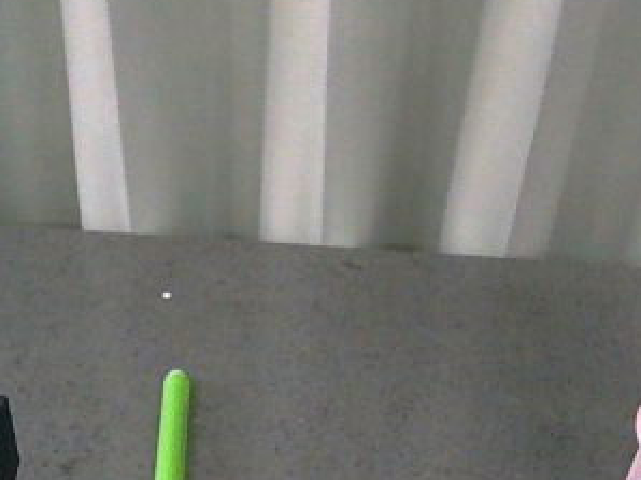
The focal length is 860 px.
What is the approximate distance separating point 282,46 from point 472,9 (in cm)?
13.4

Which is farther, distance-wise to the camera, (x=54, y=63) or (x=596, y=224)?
(x=596, y=224)

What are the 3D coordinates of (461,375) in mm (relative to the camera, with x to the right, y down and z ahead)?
(90, 87, 553)

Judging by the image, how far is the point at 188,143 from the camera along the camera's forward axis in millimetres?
663

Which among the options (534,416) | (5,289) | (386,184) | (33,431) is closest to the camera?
(33,431)

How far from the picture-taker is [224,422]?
0.498 meters

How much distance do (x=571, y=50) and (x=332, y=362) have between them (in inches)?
10.67

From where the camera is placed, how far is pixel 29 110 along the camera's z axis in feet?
2.195

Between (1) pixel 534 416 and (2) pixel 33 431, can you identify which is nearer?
(2) pixel 33 431

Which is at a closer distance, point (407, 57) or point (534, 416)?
point (534, 416)

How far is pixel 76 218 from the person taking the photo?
71.1 cm

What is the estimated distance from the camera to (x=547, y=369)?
567mm

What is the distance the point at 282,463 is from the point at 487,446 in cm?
12.0

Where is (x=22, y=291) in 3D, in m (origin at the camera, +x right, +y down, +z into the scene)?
(-0.212, 0.037, 0.599)

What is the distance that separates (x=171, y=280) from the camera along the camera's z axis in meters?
0.623

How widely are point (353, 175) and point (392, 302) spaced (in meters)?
0.101

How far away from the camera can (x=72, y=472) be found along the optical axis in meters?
0.456

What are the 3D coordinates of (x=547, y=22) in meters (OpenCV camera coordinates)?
(0.150, -0.145, 0.581)

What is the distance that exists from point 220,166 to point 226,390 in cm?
22.6

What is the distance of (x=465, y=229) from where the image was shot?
683 millimetres

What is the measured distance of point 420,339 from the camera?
0.584 metres

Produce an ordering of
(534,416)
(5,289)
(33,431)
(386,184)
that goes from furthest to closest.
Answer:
(386,184) → (5,289) → (534,416) → (33,431)

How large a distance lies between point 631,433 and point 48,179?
47.9 centimetres
